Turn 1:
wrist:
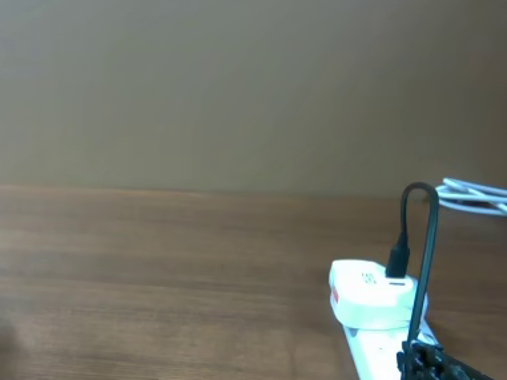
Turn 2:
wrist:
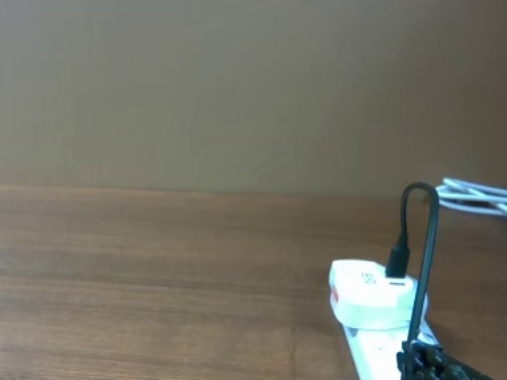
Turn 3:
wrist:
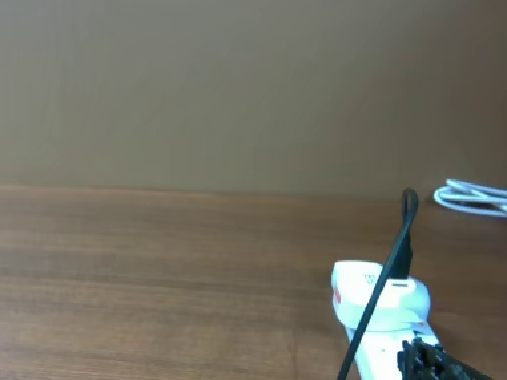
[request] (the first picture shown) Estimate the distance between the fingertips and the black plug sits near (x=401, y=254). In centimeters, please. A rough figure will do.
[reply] 30 centimetres
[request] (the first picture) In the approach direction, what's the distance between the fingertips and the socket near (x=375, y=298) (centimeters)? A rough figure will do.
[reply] 20 centimetres
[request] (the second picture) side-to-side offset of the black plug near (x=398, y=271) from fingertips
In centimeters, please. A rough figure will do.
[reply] right: 16 centimetres
